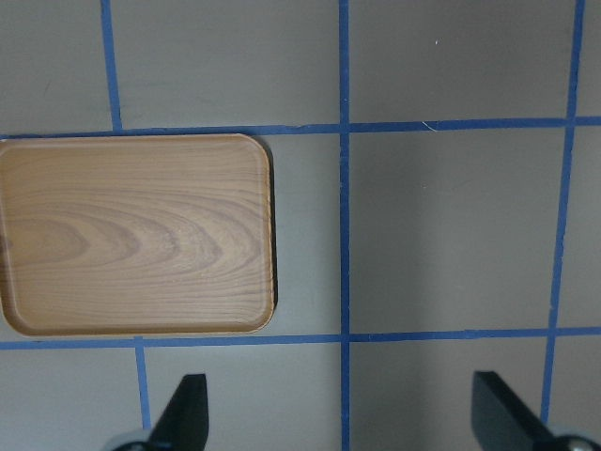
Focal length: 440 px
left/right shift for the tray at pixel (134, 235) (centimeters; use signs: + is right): -20.3
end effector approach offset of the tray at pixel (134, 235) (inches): 12.9
